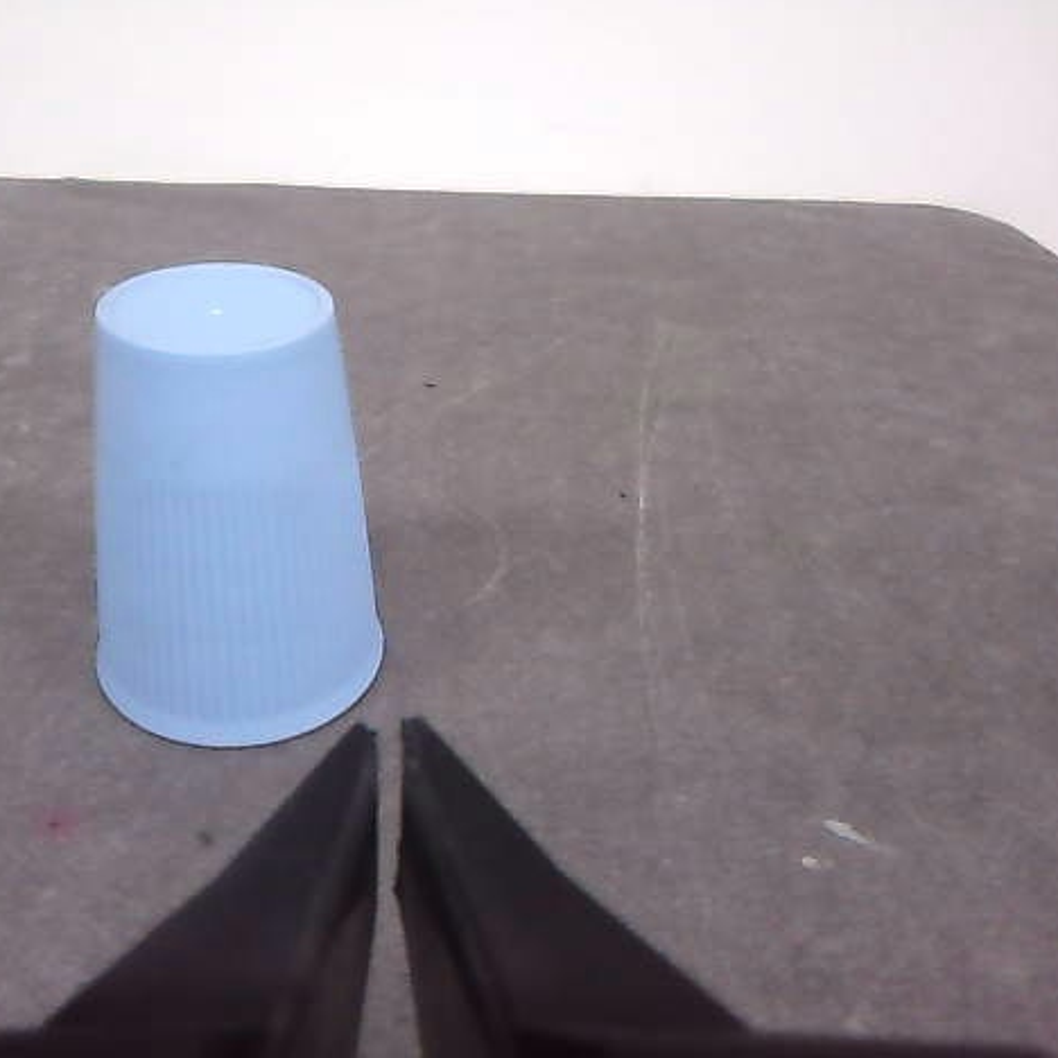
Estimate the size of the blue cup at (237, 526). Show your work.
True span ≈ 12.5 cm
Endpoints: (234, 262), (240, 744)
Span in pixels = sqrt((240 - 234)^2 + (744 - 262)^2) = 482 px
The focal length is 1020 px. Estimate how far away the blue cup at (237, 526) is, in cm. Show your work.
Distance = focal length * true span / span in pixels = 1020 * 12.5 / 482 = 26.5 cm
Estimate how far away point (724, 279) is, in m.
0.57
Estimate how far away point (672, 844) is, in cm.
24.9
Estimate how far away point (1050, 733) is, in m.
0.28
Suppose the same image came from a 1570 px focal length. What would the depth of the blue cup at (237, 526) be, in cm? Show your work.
Distance = focal length * true span / span in pixels = 1570 * 12.5 / 482 = 40.7 cm
